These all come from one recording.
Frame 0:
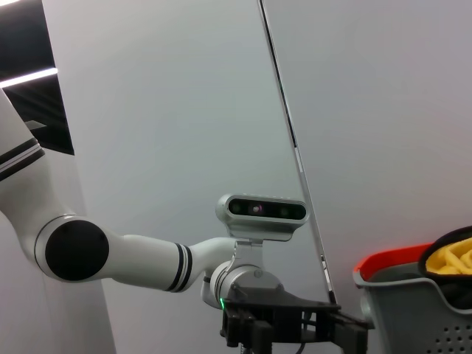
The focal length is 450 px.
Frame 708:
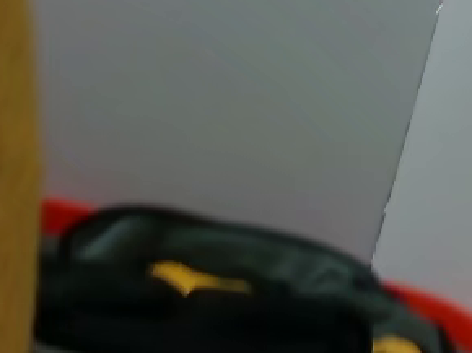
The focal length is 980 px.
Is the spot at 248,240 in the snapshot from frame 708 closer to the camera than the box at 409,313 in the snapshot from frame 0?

Nope.

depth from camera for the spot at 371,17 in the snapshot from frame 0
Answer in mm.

707

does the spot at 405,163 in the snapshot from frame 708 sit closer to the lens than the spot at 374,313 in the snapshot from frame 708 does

Nope.

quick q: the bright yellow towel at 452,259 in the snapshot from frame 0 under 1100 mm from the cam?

Yep.

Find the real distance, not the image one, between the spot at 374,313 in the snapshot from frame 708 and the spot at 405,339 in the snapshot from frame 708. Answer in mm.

37

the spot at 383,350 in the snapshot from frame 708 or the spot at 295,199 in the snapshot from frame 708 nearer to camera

spot at 383,350 in the snapshot from frame 708

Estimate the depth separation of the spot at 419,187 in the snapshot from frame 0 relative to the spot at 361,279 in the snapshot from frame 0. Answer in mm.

177

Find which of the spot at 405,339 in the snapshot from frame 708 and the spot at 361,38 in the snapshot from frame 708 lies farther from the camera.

spot at 361,38 in the snapshot from frame 708

